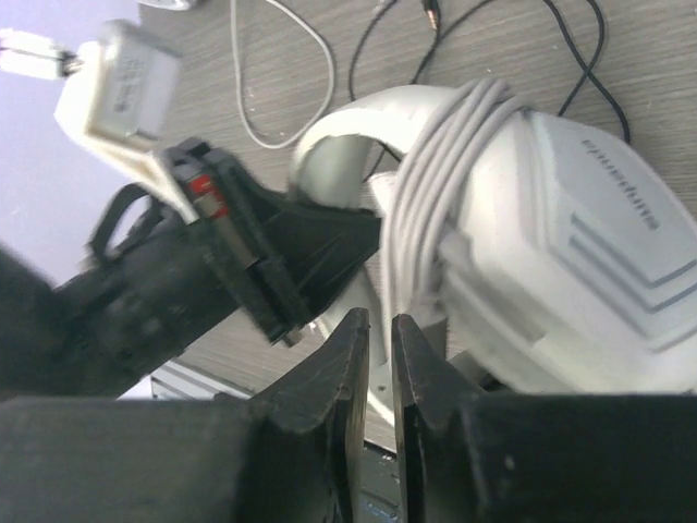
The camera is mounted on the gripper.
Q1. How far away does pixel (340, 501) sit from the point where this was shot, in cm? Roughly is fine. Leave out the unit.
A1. 7

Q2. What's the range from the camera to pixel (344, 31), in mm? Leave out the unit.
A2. 391

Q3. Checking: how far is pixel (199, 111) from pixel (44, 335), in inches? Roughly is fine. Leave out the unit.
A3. 17

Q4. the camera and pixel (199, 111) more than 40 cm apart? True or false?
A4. True

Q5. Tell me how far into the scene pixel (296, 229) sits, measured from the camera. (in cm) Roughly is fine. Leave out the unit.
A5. 24

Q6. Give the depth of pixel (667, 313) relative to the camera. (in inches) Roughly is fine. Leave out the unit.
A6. 5

